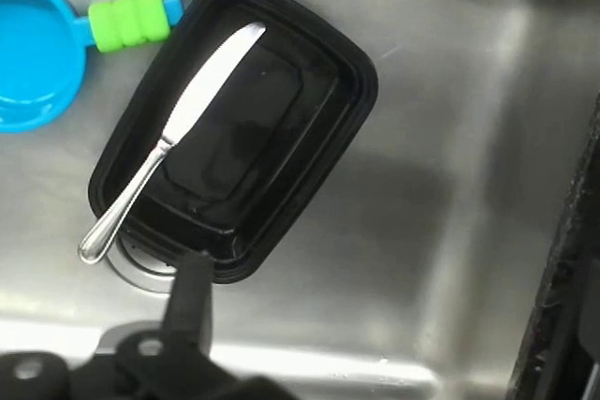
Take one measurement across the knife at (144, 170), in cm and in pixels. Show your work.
True span ≈ 22.9 cm
Edges: (81, 260), (250, 23)
Span in the image = √((250 - 81)² + (260 - 23)²) = 291 px
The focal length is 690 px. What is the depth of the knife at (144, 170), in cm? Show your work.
Distance = focal length · true span / span in the image = 690 · 22.9 / 291 = 54.3 cm
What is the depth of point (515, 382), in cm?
48.6
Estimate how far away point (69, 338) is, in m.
0.612
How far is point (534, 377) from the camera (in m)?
0.471
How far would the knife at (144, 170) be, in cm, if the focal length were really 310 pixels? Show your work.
Distance = focal length · true span / span in the image = 310 · 22.9 / 291 = 24.4 cm
